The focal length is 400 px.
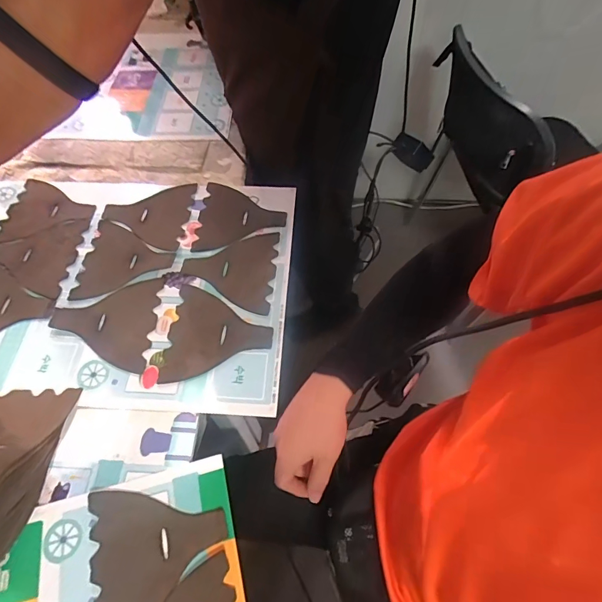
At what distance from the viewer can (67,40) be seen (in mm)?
337

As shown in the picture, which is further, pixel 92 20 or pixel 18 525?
pixel 18 525

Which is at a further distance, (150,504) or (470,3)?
(470,3)

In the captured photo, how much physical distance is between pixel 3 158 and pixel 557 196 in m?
0.477

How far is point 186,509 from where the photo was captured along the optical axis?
45.2 cm

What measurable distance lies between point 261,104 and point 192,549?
0.611 meters

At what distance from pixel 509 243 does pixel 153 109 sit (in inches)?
31.77

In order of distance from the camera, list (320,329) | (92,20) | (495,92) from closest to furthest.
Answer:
(92,20)
(495,92)
(320,329)

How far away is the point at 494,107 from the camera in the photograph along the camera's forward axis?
0.892 metres

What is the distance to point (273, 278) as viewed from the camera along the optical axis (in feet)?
1.999

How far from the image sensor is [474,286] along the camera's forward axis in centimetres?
40.2

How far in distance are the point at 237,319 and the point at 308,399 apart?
0.591 ft

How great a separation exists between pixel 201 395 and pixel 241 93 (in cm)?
47.9

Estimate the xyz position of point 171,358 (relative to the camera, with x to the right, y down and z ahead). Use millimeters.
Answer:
(-176, 78, 550)

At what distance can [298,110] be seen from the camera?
25.10 inches

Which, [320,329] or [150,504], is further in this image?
[320,329]

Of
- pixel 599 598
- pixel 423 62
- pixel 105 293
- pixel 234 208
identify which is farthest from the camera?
pixel 423 62

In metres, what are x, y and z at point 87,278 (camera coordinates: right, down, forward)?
(-0.327, -0.035, 0.619)

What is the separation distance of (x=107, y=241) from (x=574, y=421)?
654 mm

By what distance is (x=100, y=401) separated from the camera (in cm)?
52.0

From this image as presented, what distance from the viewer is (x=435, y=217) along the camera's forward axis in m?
1.686

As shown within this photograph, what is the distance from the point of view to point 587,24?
100.3 centimetres

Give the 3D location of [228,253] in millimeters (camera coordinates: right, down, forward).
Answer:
(-115, -75, 639)
